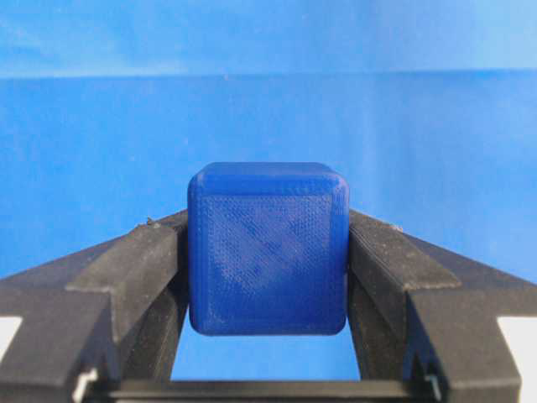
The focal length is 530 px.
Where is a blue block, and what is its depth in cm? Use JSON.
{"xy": [269, 222], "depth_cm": 12.5}
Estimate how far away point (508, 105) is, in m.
0.338
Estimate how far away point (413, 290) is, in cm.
9.3
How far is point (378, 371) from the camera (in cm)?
12.1
